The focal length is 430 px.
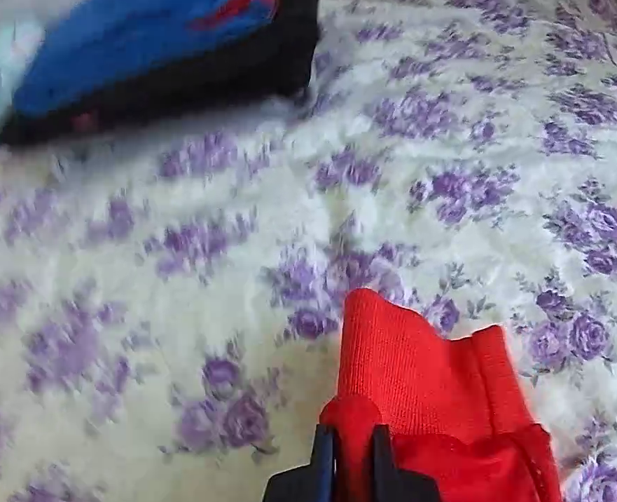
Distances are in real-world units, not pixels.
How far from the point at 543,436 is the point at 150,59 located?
327 mm

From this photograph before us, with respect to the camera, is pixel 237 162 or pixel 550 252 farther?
pixel 237 162

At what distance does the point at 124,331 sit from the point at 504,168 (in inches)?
9.43

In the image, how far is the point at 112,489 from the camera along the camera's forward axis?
0.486ft

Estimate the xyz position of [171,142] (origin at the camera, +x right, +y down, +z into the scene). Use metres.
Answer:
(-0.105, -0.086, 0.317)

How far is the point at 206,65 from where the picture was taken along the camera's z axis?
0.288m

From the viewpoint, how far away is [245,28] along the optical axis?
283 mm

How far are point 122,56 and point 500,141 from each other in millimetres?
275

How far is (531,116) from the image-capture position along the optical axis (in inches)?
11.51

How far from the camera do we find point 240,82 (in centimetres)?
30.2

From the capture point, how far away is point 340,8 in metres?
0.464

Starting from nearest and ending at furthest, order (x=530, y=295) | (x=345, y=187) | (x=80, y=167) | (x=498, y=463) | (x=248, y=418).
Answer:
(x=498, y=463), (x=248, y=418), (x=530, y=295), (x=345, y=187), (x=80, y=167)

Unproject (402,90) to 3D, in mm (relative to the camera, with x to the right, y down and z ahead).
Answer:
(72, -133, 332)

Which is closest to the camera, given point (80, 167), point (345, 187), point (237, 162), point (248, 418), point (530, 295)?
point (248, 418)

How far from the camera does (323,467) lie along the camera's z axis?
0.299 ft

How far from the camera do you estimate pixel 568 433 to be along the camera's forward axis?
137mm

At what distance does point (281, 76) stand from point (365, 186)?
11.9 centimetres

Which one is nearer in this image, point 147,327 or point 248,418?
point 248,418

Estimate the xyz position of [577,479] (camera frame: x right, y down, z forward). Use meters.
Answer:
(0.102, 0.083, 0.123)

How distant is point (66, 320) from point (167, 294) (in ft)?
0.226

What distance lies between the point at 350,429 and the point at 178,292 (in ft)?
0.431

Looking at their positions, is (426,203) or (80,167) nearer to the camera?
(426,203)

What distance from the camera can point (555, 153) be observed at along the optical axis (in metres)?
0.258
